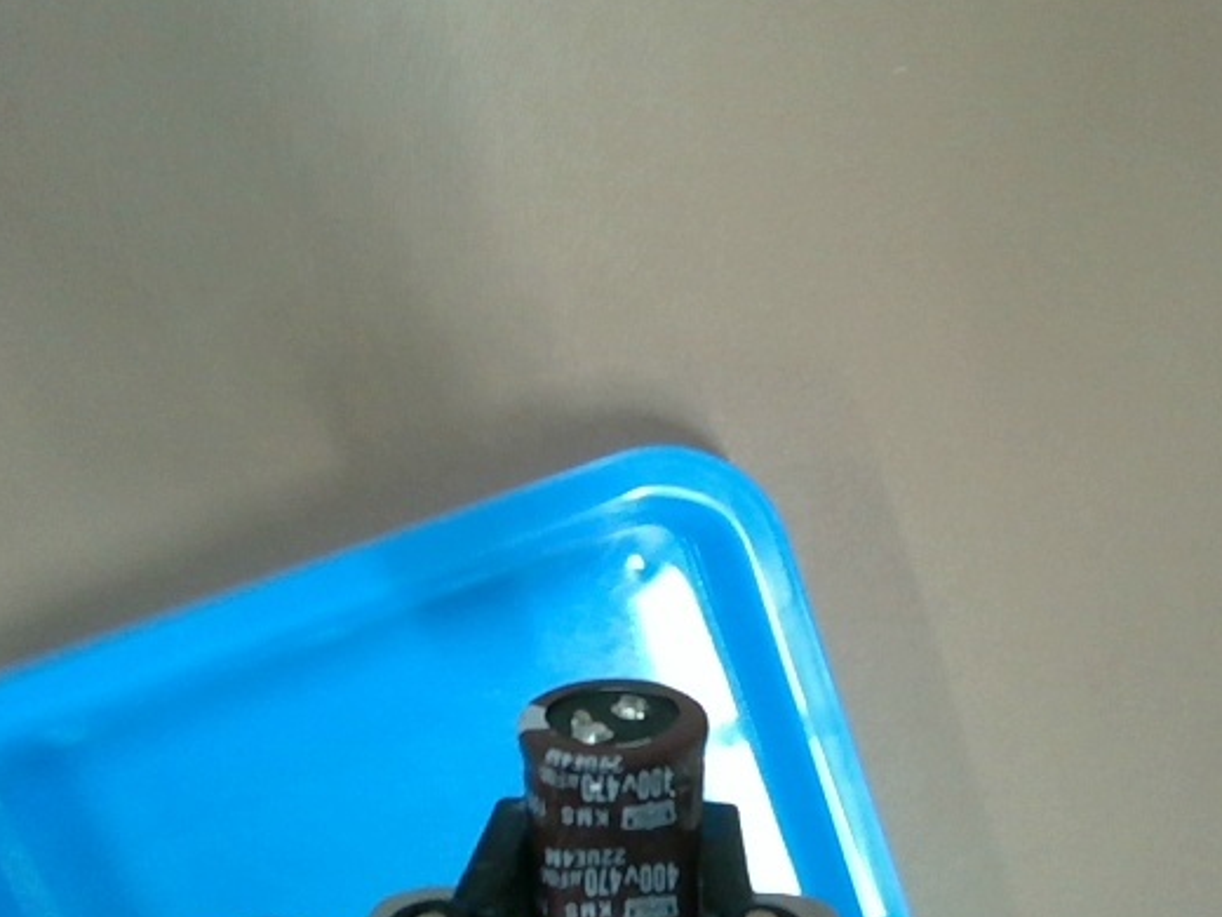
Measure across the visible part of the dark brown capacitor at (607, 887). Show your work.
True size ≈ 2.5 cm
Edges: (536, 887), (699, 887)
Apparent size = 699 - 536 = 163 px
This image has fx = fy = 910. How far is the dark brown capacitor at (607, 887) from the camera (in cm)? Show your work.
Depth = focal length * true size / apparent size = 910 * 2.5 / 163 = 14.0 cm
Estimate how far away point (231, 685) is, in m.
0.26
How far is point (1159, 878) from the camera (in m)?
0.33
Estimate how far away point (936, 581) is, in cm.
29.4
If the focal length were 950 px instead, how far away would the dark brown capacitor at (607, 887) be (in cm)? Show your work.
Depth = focal length * true size / apparent size = 950 * 2.5 / 163 = 14.6 cm
